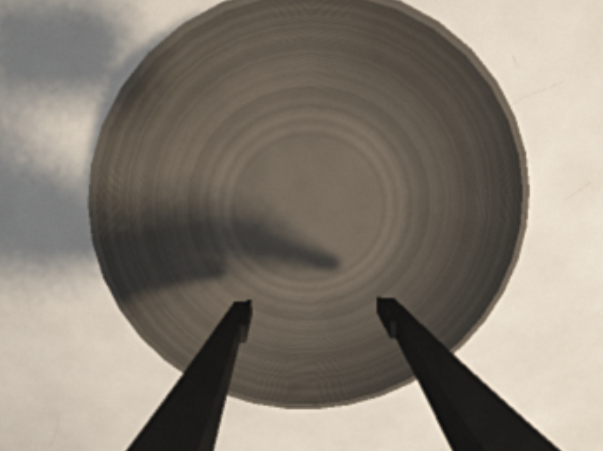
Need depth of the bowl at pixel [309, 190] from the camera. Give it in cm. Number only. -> 16.7
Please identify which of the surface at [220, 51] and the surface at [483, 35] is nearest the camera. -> surface at [220, 51]
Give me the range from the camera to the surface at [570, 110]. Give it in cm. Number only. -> 16.3
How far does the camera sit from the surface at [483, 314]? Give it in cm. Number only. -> 15.0
